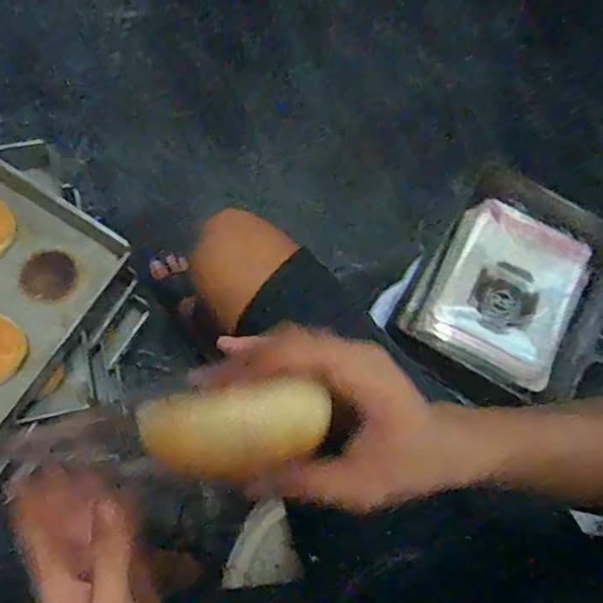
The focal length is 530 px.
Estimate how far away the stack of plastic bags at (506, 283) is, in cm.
69.0
